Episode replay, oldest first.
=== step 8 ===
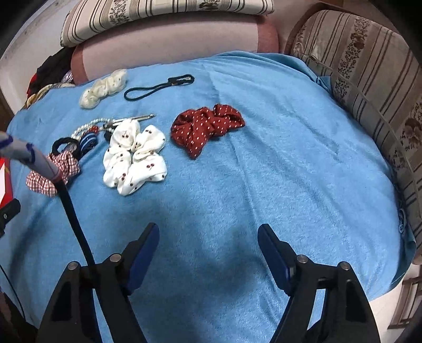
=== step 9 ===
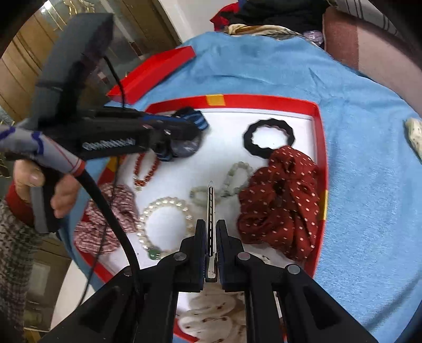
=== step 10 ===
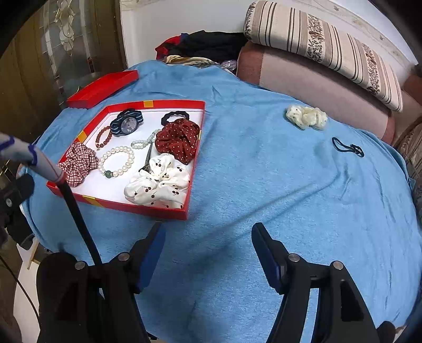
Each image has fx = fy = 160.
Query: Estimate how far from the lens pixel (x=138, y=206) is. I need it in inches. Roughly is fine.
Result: 7 inches
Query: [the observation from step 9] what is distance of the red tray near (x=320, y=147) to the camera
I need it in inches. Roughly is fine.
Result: 5 inches
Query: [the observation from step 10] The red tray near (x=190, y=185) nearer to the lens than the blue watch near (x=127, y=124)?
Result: yes
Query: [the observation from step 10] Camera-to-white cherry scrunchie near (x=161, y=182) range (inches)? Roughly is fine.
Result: 7 inches
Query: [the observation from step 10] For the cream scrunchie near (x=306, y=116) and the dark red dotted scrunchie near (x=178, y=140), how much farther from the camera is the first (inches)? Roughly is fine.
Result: 3 inches
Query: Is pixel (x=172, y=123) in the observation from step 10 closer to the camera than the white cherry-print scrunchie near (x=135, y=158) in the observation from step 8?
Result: no
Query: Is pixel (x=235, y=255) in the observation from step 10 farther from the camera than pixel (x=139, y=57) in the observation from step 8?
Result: no
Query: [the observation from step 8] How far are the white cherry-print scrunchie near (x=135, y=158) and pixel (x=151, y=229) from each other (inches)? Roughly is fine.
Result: 4 inches
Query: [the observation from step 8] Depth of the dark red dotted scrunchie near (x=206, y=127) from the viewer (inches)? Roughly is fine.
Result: 7 inches
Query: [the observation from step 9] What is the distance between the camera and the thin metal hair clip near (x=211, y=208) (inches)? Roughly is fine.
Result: 5 inches
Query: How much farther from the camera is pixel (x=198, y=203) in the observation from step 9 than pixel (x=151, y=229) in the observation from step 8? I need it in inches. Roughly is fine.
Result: 2 inches
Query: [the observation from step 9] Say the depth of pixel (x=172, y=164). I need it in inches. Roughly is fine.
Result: 7 inches
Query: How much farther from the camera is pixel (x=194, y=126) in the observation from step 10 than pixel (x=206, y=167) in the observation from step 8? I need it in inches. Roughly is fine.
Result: 3 inches
